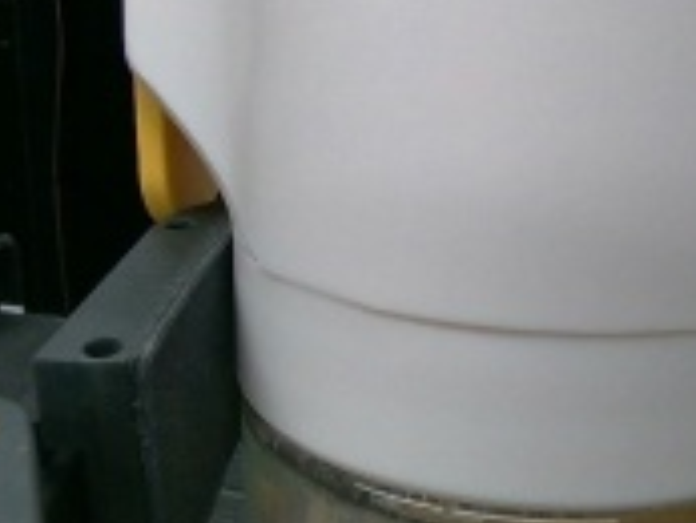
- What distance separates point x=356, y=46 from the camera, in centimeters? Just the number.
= 6.2
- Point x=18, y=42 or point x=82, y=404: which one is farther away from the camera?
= point x=18, y=42
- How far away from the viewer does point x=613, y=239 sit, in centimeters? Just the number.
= 6.1
